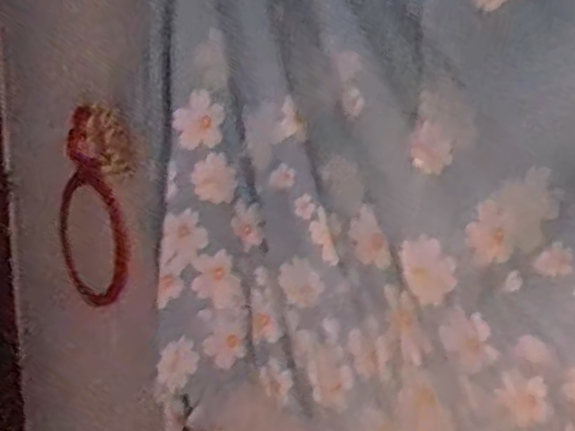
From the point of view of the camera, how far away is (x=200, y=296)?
0.722 m

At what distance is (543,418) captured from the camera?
0.484m

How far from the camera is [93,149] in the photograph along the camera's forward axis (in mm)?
899

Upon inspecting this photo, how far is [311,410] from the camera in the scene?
66.4 cm

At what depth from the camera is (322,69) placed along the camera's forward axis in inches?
23.41

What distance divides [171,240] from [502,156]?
36.5 cm

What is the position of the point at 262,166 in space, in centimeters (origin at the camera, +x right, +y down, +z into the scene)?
(-2.4, -4.6, 65.8)

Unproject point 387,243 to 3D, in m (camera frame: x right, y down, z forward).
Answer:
(0.080, 0.022, 0.555)

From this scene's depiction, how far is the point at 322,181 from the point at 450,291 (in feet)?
0.529

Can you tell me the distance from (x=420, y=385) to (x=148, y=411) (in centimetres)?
49.4

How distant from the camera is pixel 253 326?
71.0 cm

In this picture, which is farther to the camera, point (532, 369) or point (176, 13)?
point (176, 13)

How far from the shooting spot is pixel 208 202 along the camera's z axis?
0.721 metres

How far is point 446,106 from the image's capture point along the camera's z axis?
0.511m

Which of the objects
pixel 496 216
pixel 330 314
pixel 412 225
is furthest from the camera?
pixel 330 314

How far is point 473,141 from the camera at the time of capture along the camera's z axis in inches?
19.61

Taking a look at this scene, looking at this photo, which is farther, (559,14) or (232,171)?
(232,171)

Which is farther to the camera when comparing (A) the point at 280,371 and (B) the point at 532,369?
(A) the point at 280,371

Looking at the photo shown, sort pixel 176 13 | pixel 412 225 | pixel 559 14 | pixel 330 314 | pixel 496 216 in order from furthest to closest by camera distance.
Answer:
pixel 176 13
pixel 330 314
pixel 412 225
pixel 496 216
pixel 559 14

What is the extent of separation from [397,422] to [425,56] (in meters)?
0.306

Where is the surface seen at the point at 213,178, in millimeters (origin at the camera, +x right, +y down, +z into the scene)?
(-75, -37, 713)

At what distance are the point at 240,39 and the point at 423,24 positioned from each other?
0.217m

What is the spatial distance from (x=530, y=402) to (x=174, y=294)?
375 mm
